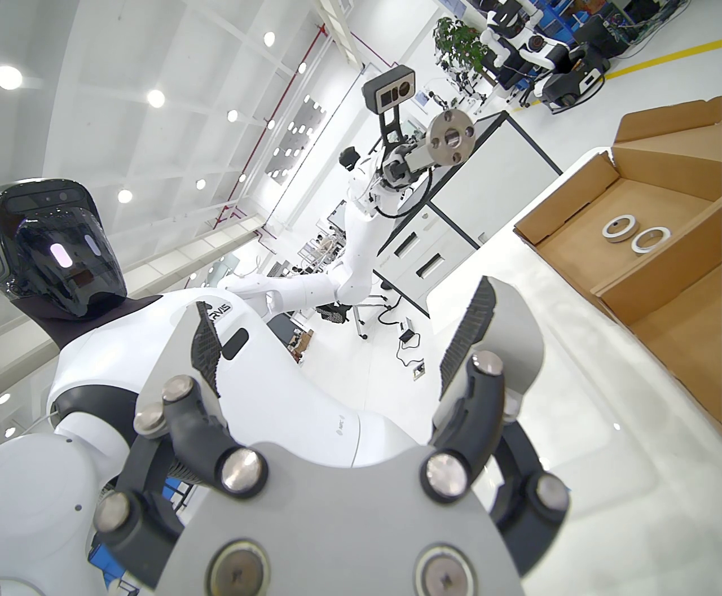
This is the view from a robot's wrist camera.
the spot at (571, 557) z distance from camera	228 mm
measured depth of the hub at (451, 136)	279 mm
the spot at (336, 454) vs the spot at (57, 94) closest	The spot at (336, 454)
